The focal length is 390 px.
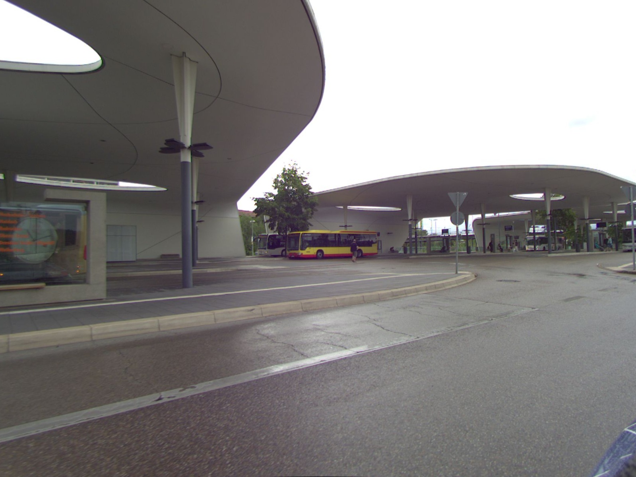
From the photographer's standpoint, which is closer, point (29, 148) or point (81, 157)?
point (29, 148)

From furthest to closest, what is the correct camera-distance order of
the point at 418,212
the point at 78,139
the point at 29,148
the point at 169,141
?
the point at 418,212 → the point at 29,148 → the point at 78,139 → the point at 169,141

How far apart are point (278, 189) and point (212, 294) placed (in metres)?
32.4

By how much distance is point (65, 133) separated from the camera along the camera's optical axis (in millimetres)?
19884

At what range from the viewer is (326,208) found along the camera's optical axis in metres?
58.9

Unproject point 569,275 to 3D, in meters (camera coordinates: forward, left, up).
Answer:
(15.95, -10.21, -1.44)

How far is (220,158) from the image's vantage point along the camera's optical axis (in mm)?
25637

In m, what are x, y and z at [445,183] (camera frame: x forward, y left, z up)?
(37.75, -12.22, 5.08)

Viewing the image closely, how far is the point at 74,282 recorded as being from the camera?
953cm

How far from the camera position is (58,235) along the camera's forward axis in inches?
599

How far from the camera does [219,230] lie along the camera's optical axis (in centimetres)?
5109

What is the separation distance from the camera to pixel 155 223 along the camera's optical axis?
46120 millimetres

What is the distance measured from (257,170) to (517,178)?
2372 centimetres

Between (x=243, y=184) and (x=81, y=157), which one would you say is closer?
(x=81, y=157)

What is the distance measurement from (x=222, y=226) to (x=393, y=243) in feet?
111

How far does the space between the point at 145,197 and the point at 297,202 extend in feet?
53.5

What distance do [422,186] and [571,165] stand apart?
12.8m

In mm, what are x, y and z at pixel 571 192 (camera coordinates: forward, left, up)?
(49837, -32186, 5577)

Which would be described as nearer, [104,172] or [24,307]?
[24,307]

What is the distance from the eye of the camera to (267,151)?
25.8 m

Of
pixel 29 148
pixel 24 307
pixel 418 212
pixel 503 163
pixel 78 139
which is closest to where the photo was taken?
pixel 24 307

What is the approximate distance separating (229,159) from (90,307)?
754 inches

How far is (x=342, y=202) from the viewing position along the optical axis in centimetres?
4959
